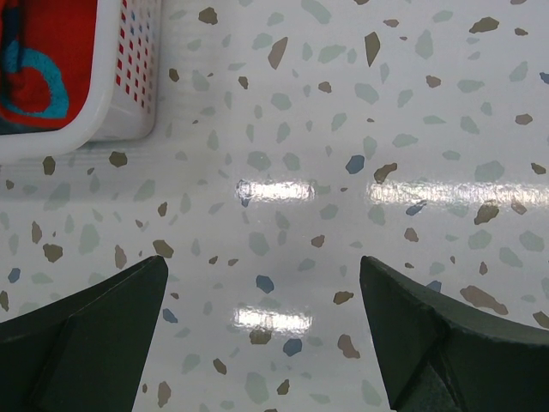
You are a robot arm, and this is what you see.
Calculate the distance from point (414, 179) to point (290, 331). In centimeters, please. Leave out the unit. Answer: 14.5
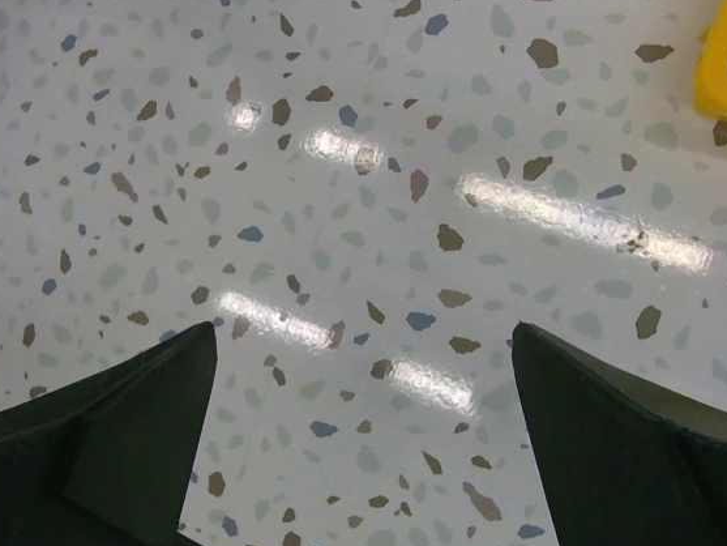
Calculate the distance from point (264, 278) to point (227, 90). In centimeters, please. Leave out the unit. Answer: 13.9
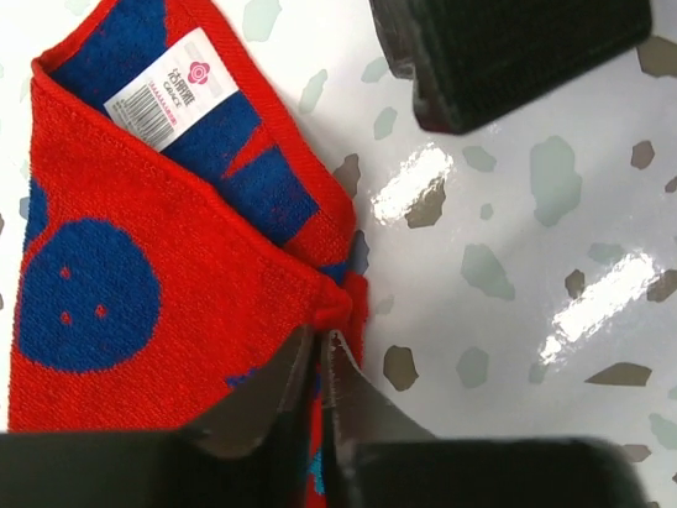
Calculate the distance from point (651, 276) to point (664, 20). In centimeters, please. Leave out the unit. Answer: 7.6
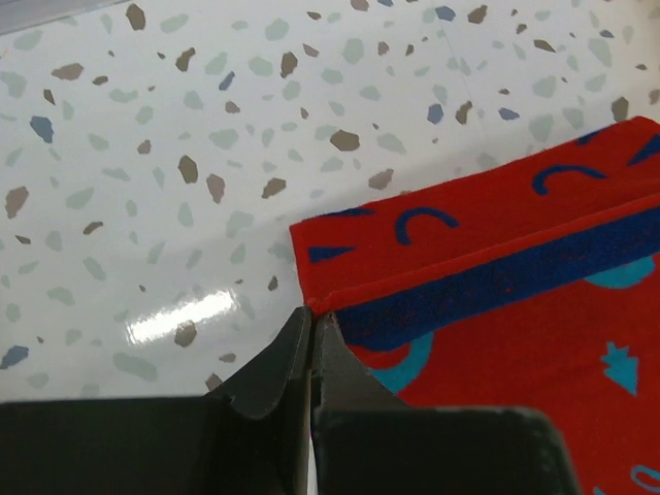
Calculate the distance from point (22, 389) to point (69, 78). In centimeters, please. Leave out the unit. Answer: 21.3
